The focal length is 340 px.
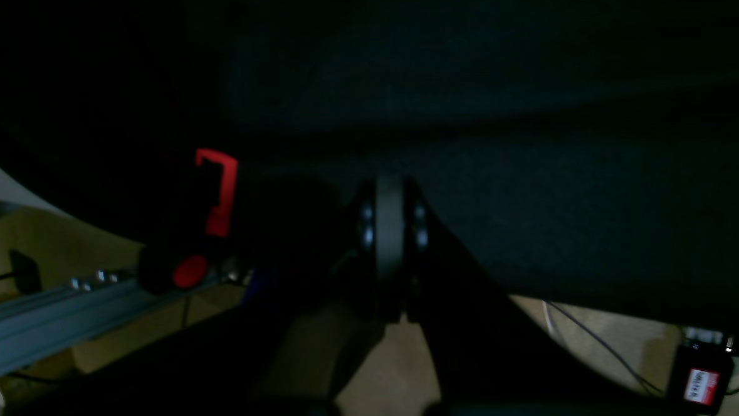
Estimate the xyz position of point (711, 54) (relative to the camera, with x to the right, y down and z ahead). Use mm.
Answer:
(109, -49, 103)

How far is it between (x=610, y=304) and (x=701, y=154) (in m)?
0.061

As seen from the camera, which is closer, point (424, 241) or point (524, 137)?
point (424, 241)

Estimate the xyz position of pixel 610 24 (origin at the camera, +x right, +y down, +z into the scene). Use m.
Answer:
(0.084, -0.064, 0.115)

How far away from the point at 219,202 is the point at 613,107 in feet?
0.708

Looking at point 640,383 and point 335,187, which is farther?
point 640,383

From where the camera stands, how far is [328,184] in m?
0.191

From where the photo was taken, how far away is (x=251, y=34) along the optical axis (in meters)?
0.201

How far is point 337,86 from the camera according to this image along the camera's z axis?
0.584 ft

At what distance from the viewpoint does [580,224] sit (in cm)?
12.9

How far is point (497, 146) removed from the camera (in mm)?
141

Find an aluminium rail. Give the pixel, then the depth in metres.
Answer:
(54, 307), 0.454 metres

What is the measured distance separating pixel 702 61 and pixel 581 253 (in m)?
0.074

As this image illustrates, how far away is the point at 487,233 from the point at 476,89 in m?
0.062

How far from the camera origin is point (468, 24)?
0.140 m

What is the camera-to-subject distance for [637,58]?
11.3 cm

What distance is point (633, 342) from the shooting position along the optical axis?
75.1 centimetres

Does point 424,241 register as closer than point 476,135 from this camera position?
Yes

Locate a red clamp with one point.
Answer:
(226, 194)
